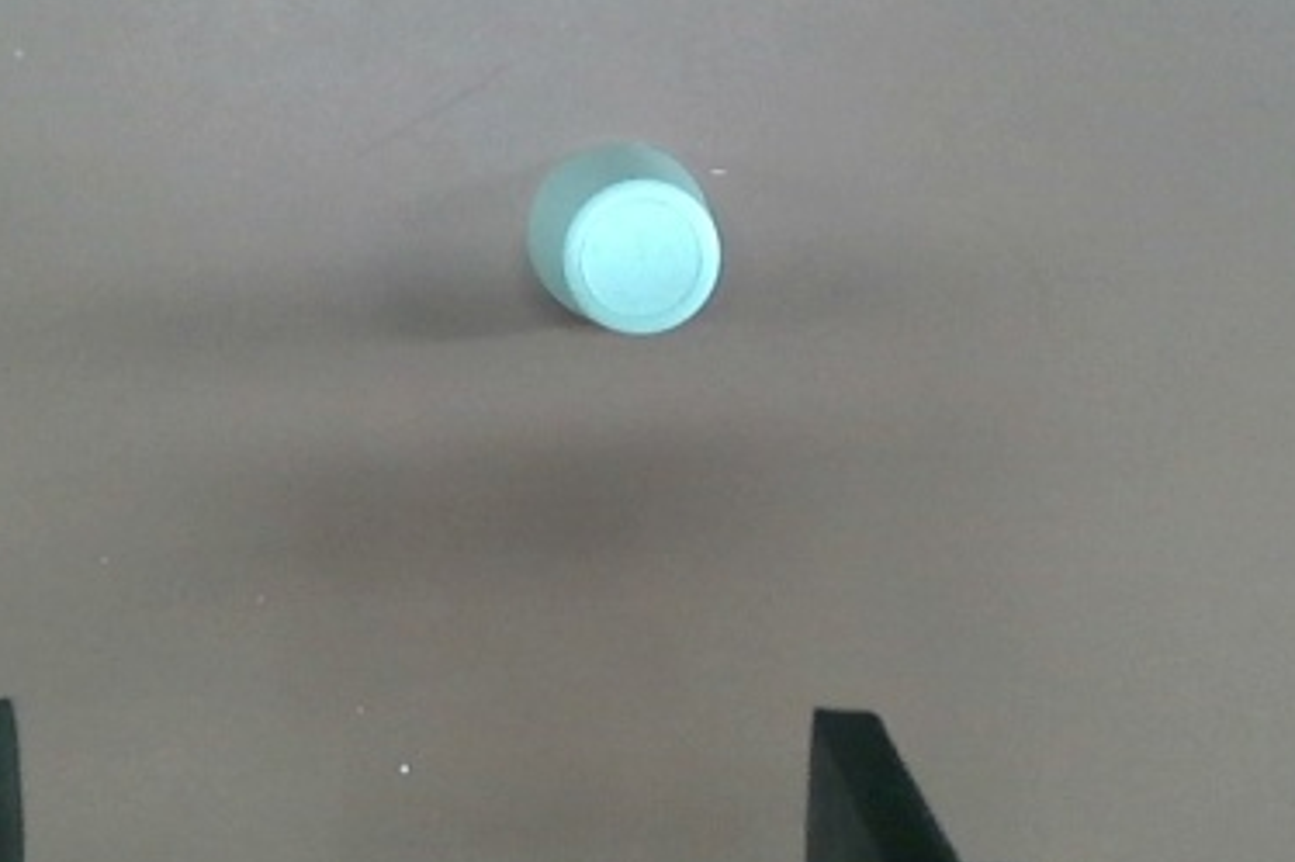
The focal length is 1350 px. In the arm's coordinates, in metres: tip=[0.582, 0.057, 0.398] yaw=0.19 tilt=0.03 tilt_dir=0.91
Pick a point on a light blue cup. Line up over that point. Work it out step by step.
Light blue cup: pixel (621, 240)
Spot straight below the gripper: (463, 304)
Offset right in the image: about 0.057 m
Offset up in the image: about 0.034 m
Image right, in the arm's axes = (cos(yaw), sin(yaw)) = (cos(0.19), sin(0.19)) = (0.982, 0.189)
Image up, in the arm's axes = (-sin(yaw), cos(yaw)) = (-0.189, 0.982)
Move = offset right * image right + offset up * image up = 0.057 * (0.982, 0.189) + 0.034 * (-0.189, 0.982) = (0.050, 0.044) m
Target = tip + move = (0.582, 0.057) + (0.050, 0.044) = (0.632, 0.101) m
Distance to move = sqrt(0.050^2 + 0.044^2) = 0.067 m
Lined up before the move (within 0.02 m)? 0.067 >= 0.02, so no
